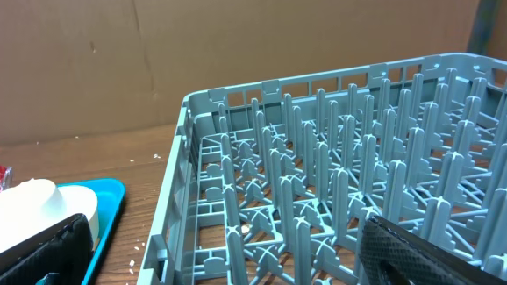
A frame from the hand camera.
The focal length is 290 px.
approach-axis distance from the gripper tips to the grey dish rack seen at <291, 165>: 265 mm
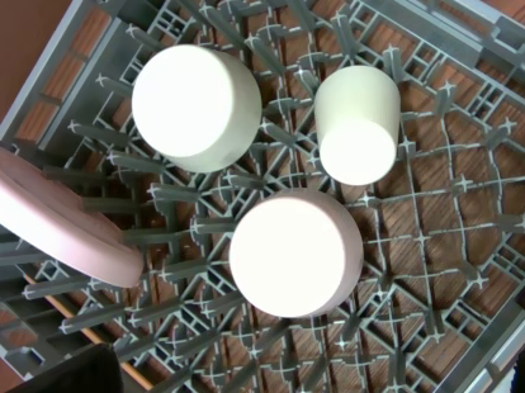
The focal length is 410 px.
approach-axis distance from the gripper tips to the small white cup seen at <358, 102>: 249 mm
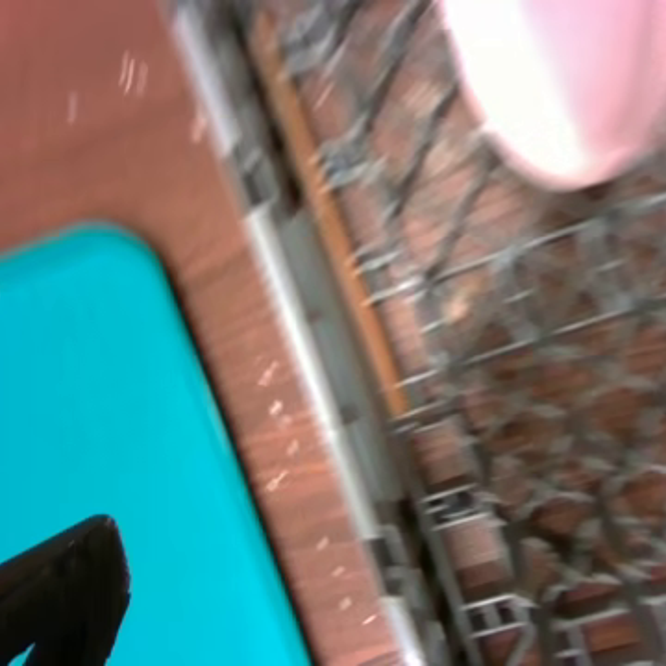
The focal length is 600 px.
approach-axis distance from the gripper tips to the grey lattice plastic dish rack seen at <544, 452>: 217 mm
